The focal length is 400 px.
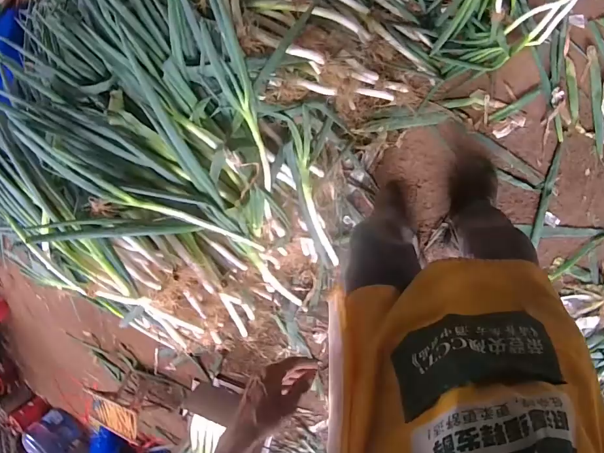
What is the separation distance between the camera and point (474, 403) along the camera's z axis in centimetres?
37.4

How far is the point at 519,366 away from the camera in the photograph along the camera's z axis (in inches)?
16.18

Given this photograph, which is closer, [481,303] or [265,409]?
[265,409]

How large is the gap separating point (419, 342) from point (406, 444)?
16.2cm

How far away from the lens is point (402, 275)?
68.2cm

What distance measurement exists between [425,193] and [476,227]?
1.087 feet

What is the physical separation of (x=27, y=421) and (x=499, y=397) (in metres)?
2.681

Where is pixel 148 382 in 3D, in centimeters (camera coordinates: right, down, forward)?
(-72.5, 76.1, 172.7)

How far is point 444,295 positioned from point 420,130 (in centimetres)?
68.5

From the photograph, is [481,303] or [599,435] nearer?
[599,435]

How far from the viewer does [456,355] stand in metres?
0.450

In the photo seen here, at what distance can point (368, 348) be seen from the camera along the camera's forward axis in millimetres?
542

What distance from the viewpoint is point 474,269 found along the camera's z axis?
0.606 metres

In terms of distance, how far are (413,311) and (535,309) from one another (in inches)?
7.31

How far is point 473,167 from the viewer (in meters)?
1.117

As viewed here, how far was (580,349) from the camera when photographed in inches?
17.12

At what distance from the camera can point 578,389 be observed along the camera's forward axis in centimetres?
37.2

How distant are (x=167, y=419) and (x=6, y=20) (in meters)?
2.070

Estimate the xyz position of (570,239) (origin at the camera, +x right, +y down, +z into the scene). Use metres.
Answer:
(0.840, 0.063, 1.067)

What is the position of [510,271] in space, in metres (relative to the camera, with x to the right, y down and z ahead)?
(0.333, 0.079, 0.585)
